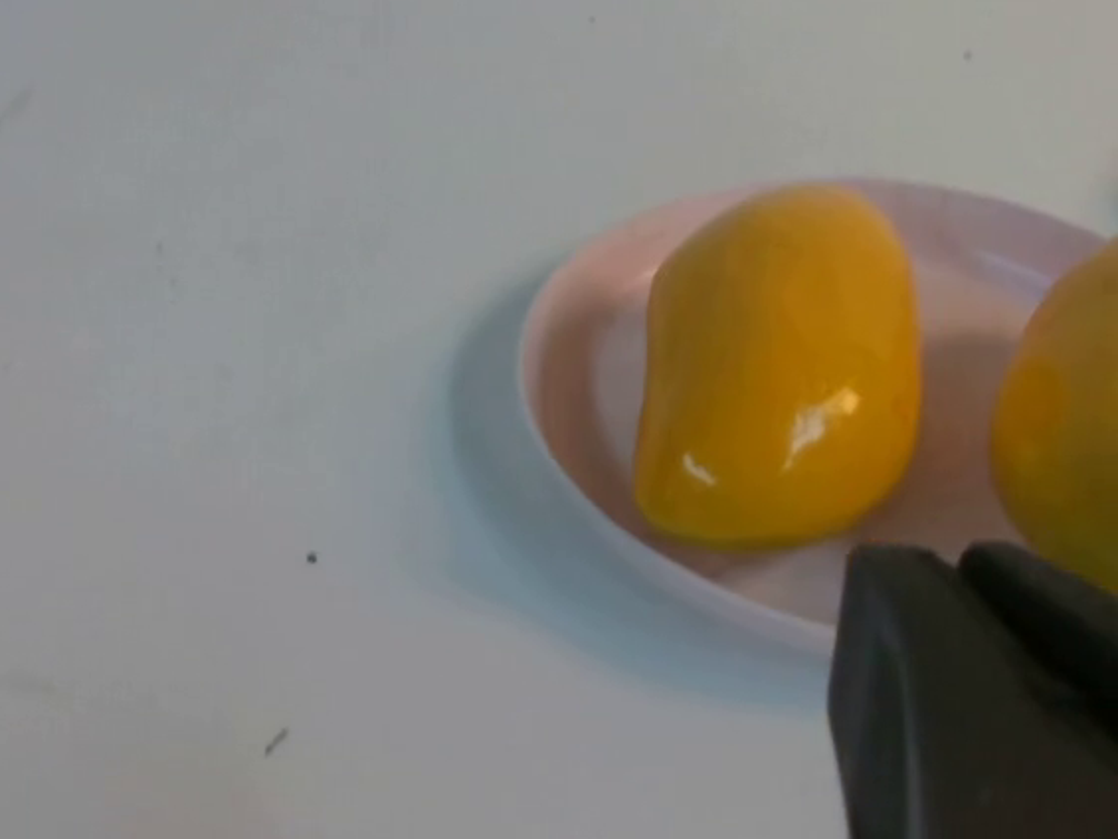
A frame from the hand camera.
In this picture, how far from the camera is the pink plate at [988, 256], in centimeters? 36 centimeters
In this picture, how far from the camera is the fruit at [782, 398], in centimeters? 25 centimeters
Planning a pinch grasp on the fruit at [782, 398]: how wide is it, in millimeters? 60 millimeters
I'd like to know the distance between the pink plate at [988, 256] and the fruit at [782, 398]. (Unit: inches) 6 inches
